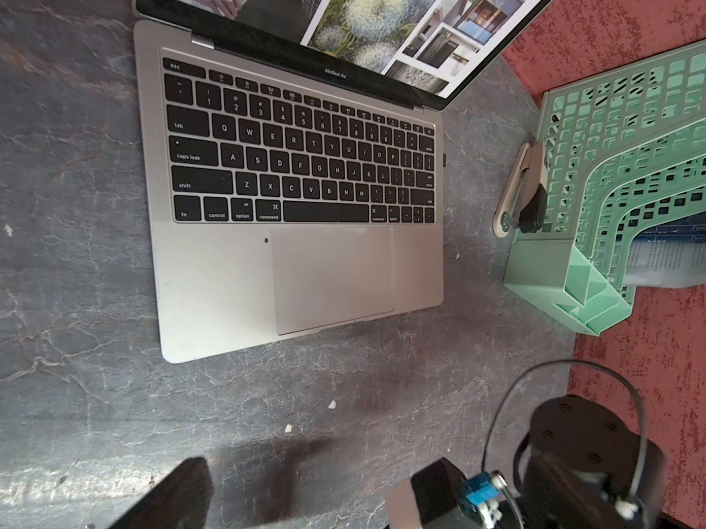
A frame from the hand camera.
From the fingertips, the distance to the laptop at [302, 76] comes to 29.4 cm.
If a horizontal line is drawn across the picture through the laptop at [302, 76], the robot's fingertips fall below it.
